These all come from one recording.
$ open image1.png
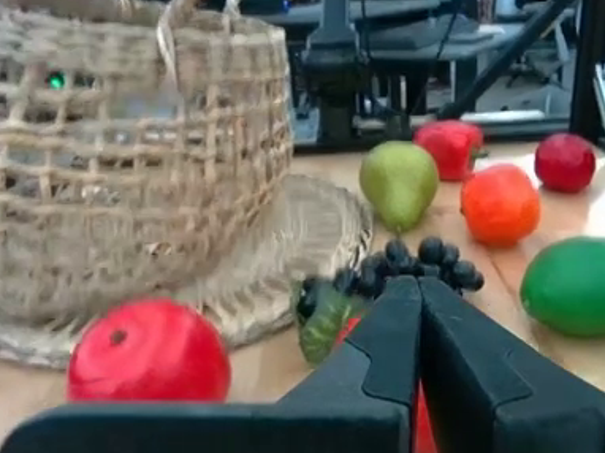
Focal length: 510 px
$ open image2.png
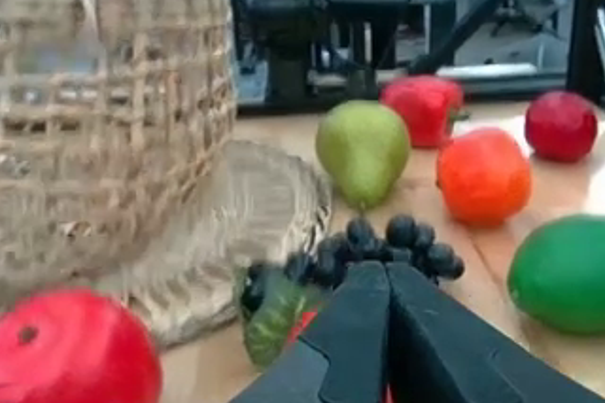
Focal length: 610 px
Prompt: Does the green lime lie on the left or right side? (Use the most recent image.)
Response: Right

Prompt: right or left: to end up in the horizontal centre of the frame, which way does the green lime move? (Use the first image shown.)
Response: Left

